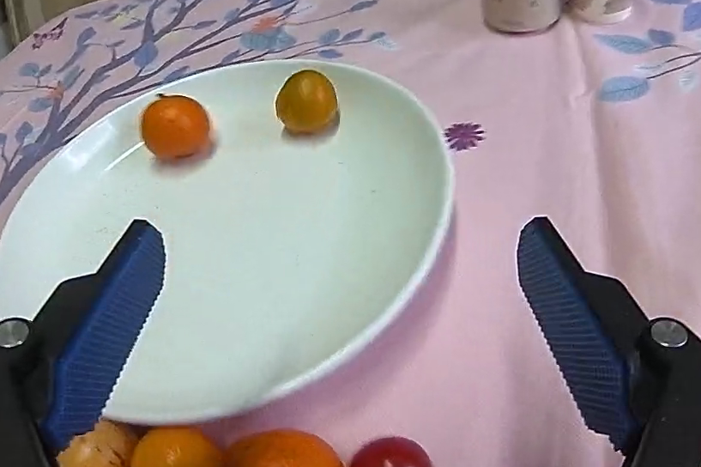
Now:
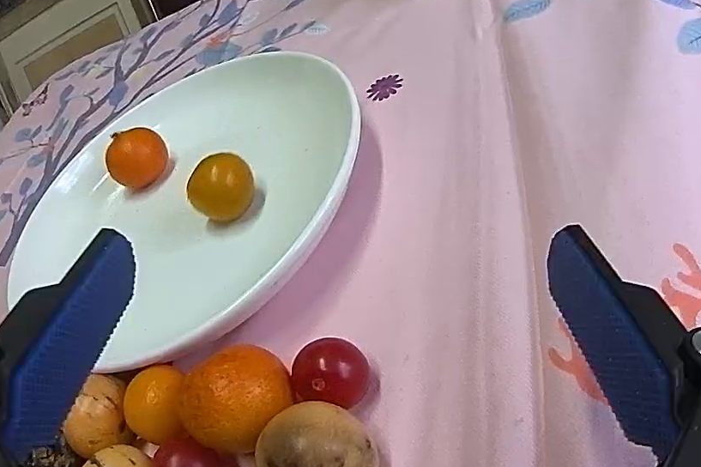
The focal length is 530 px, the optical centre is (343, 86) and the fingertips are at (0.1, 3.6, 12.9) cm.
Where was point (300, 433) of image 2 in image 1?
out of view
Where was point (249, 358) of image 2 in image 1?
[311, 452]
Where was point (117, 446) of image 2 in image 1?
out of view
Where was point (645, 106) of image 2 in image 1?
out of view
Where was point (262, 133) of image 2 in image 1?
[321, 156]
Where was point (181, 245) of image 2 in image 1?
[215, 267]
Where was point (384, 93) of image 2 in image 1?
[463, 142]
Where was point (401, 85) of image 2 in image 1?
[482, 139]
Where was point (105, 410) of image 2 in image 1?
[109, 466]
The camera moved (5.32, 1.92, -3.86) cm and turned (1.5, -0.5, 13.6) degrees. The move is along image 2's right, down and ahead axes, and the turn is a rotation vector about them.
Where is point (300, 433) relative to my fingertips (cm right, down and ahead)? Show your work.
Match in image 1: out of view, so can't triangulate
Depth ≈ 14.0 cm
Right of the camera ≈ -1.3 cm
Down from the camera ≈ 10.9 cm
From the fingertips = (right, down, depth) - fingertips = (-1.3, 10.9, 14.0) - (0.1, 3.6, 12.9) = (-1.4, 7.3, 1.1) cm
Between the fingers? no
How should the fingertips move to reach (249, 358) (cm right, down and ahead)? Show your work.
Match in image 1: (311, 452)
Lens distortion: too large to triangulate
Depth ≈ 17.5 cm
Right of the camera ≈ -3.5 cm
Down from the camera ≈ 10.1 cm
From the fingertips = (right, down, depth) - fingertips = (-3.5, 10.1, 17.5) - (0.1, 3.6, 12.9) = (-3.6, 6.5, 4.6) cm
Between the fingers? no
